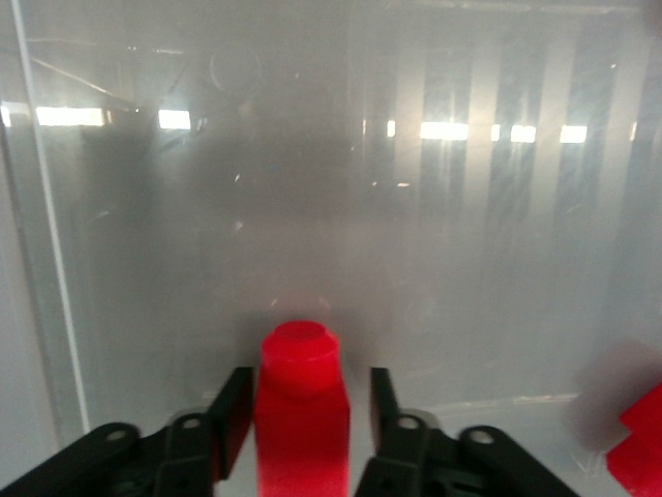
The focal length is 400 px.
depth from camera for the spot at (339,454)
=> 126 millimetres.
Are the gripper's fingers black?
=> Yes, both of the gripper's fingers are black.
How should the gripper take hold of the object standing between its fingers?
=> Keep it centred and close both fingers gently and evenly on its sides.
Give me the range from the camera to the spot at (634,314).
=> 174 millimetres.
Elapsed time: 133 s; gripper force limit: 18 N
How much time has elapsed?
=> 133 s
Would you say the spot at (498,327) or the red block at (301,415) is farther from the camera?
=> The spot at (498,327).
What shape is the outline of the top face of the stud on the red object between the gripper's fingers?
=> Round
